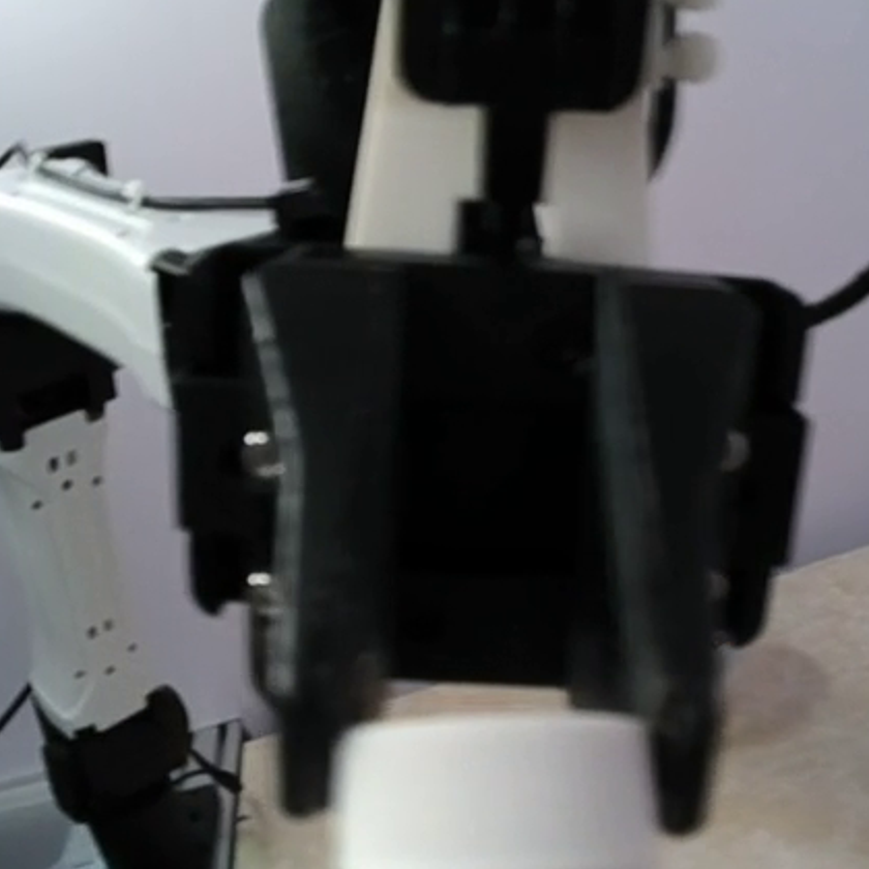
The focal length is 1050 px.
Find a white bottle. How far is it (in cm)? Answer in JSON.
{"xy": [507, 826], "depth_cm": 7.7}
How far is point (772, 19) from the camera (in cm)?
84.3
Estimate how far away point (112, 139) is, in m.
0.749
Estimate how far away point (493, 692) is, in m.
0.808
